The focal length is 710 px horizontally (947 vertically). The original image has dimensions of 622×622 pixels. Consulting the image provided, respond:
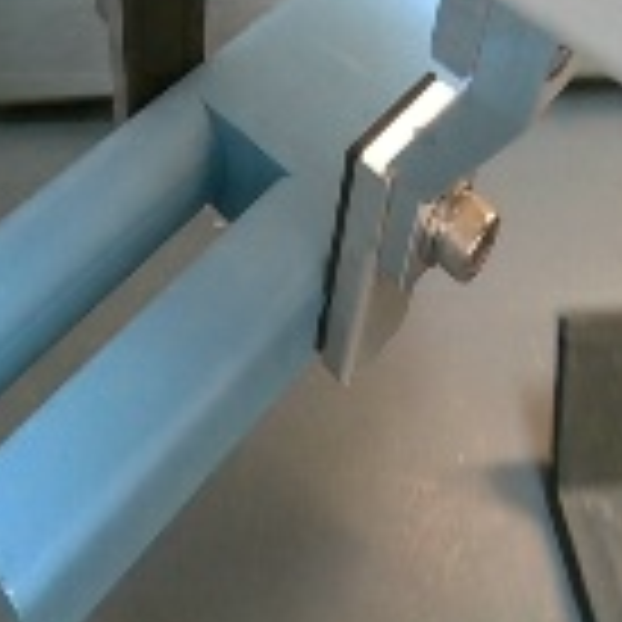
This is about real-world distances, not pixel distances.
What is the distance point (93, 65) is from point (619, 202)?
219mm

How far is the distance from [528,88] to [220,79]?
0.254 feet

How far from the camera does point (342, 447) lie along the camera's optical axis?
0.23 meters

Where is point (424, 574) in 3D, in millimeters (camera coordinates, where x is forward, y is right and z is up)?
(215, 33, -59)

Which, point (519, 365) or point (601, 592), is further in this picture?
point (519, 365)

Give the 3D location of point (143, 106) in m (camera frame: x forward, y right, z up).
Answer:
(0.163, -0.039, 0.035)

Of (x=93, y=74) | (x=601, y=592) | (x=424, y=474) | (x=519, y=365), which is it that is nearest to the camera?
(x=601, y=592)

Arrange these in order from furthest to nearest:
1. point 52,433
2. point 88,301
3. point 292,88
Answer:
point 292,88, point 88,301, point 52,433

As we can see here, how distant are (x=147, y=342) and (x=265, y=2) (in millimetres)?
210

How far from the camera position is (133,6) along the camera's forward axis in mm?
148

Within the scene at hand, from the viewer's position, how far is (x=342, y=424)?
0.24m

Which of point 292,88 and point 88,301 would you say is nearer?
point 88,301

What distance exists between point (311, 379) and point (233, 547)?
5.5 centimetres

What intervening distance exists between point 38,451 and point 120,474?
1.3cm

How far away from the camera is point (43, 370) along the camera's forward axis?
9.24 inches

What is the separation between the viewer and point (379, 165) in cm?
11.6

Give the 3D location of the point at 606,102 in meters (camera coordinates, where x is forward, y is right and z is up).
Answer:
(0.340, 0.129, 0.069)

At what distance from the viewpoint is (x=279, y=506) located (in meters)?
0.22

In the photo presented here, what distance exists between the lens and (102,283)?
0.14 m

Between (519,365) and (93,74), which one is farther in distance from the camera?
(93,74)

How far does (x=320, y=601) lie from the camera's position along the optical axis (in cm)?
20.6

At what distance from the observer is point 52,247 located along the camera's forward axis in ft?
0.44

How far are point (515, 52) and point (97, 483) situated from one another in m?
0.08
